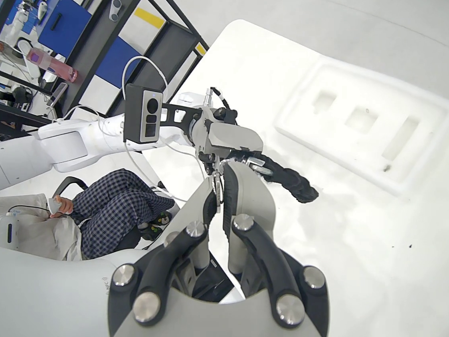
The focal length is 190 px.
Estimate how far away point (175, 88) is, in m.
1.514
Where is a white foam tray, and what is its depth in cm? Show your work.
Location: (376, 124)
Endpoints: (340, 164), (388, 76)
Size in the image = sqrt((388 - 340)**2 + (164 - 76)**2) = 100 px
Real size ~ 21.3 cm
Depth = focal length * real size / size in the image = 190 * 21.3 / 100 = 40.5 cm
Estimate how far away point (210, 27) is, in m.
1.473
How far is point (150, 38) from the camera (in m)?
1.732
